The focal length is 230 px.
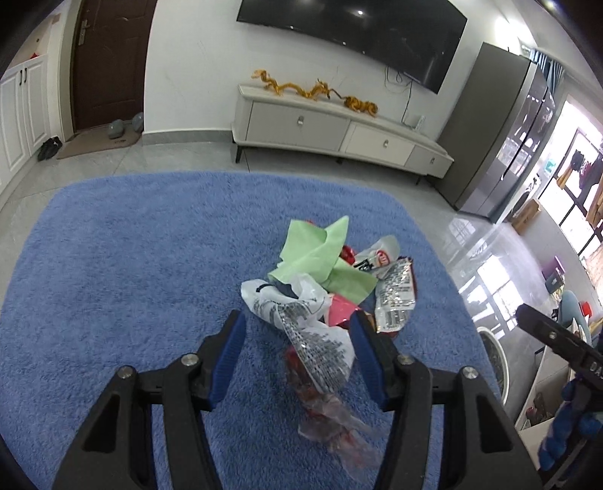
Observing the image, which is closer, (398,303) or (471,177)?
(398,303)

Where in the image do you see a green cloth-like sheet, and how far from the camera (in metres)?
(317, 256), 0.192 metres

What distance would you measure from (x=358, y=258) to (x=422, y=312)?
0.104 meters

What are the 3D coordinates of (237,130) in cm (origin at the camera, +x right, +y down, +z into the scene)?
(-32.0, -65.6, 108.5)

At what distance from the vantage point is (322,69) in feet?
3.626

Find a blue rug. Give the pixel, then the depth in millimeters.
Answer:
[132, 264], 177 millimeters

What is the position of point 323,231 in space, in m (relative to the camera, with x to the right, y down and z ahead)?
(0.023, -0.021, 0.210)

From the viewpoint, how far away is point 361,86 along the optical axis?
1250 millimetres

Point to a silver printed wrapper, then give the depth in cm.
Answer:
(396,297), 19.7 cm

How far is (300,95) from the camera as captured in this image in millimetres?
1144

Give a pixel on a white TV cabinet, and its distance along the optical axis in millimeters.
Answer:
(339, 128), 1217 millimeters

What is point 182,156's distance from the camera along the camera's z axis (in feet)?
3.798

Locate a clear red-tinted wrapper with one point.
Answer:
(328,407)

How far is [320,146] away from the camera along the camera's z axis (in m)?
1.283

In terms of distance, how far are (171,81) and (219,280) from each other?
141.4cm

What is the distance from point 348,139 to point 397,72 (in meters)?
0.738

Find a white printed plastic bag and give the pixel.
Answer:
[298, 309]

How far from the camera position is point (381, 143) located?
4.497 feet

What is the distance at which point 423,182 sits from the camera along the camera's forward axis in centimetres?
193.0

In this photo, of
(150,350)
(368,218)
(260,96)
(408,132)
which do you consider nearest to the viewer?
(150,350)

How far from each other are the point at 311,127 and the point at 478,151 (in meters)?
1.496

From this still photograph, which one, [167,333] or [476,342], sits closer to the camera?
[167,333]

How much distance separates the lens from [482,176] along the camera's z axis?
1.411 metres
